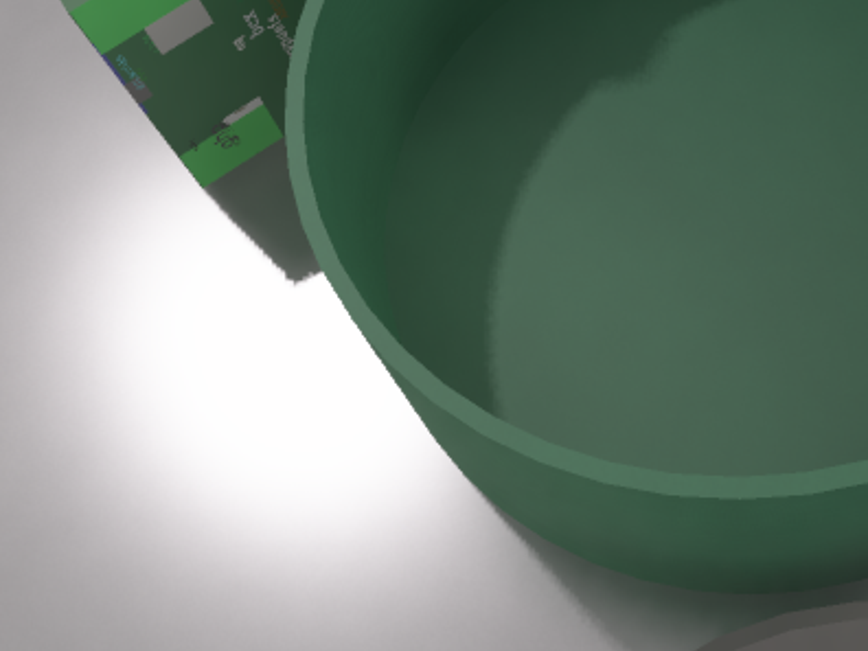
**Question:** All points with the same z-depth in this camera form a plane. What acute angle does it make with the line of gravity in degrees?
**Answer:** 64 degrees.

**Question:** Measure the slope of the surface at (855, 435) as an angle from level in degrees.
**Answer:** 0 degrees.

